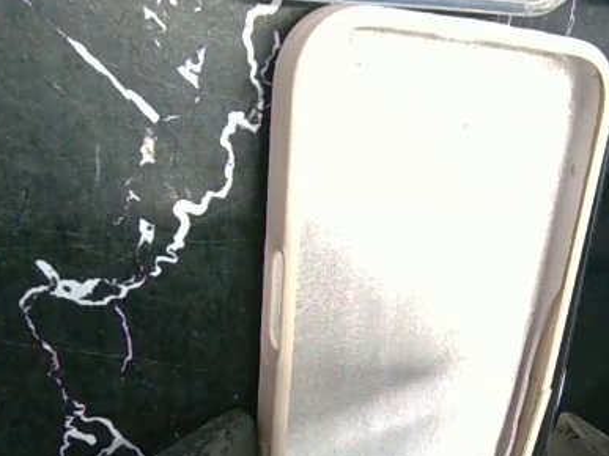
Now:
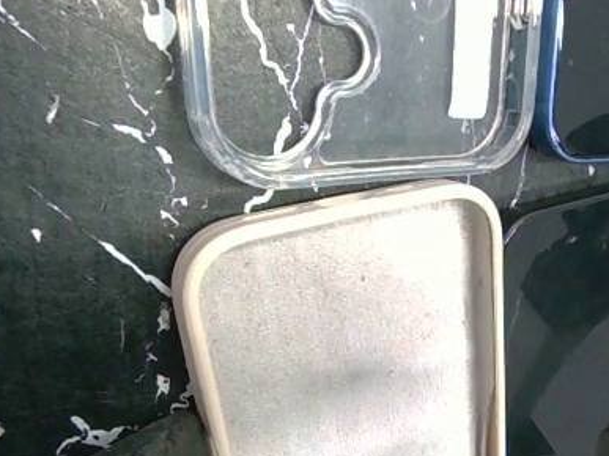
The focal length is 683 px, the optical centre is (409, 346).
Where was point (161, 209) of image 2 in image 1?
[144, 6]
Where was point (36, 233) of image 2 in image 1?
out of view
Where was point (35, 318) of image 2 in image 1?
out of view
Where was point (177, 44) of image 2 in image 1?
out of view
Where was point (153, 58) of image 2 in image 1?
out of view
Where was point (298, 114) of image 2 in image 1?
out of view
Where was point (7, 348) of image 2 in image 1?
out of view
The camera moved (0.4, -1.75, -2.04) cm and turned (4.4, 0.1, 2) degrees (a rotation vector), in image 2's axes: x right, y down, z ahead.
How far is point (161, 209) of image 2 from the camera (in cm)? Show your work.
Match in image 1: (144, 6)
Lens distortion: small
With the camera's turn undone = (144, 6) rotated by (-4.4, -0.1, -2) degrees = (141, 78)
Disparity in y = 78 − 209 = -131 px
Pixels from centre = 78 − 346 = -268 px
Depth = (focal length × move down − pixels from centre × move ahead) / disparity = (683 × (-1.75) − (-268) × (-2.04)) / (-131) = (-1195.25 − 546.72) / (-131) = -1741.97 / (-131) = 13.3 cm
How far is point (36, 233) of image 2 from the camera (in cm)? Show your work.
Match in image 1: out of view, so can't triangulate
Estimated depth ≈ 12.1 cm
